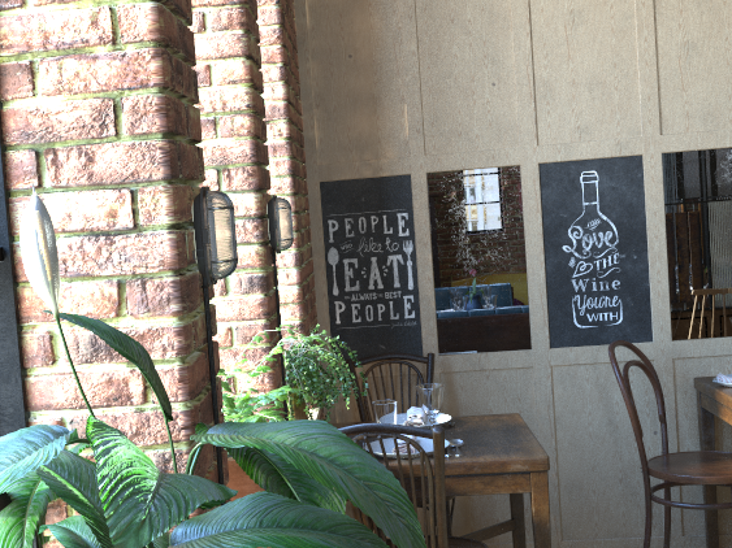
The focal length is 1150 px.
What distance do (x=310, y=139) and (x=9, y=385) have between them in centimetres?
329

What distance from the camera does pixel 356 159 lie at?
15.9ft

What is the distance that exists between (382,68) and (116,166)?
330 cm

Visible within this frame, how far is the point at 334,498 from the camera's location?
161 centimetres

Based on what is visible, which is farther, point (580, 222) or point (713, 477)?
point (580, 222)

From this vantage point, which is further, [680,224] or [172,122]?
[680,224]

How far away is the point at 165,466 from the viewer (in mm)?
1643

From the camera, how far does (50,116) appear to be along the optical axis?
1616 mm

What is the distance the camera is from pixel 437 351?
487 centimetres

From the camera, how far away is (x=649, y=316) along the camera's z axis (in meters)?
4.86

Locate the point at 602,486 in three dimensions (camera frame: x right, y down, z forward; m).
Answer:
(0.98, 0.89, 4.90)

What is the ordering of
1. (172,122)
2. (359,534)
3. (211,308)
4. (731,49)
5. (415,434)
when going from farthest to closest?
(731,49)
(415,434)
(211,308)
(172,122)
(359,534)

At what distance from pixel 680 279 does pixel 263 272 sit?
99.2 inches

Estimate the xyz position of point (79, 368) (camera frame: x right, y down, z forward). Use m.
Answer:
(-0.42, 0.14, 1.65)

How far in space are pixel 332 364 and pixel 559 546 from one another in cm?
185

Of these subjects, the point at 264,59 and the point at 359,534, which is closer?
the point at 359,534

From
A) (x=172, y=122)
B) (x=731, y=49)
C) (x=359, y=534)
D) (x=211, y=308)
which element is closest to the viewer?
(x=359, y=534)

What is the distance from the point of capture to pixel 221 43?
9.23 ft

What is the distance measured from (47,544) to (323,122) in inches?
132

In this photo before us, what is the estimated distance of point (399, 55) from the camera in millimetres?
4808

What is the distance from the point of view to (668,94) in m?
4.81

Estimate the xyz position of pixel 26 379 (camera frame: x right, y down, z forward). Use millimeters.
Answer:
(-497, 156, 1638)

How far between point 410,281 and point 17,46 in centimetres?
334
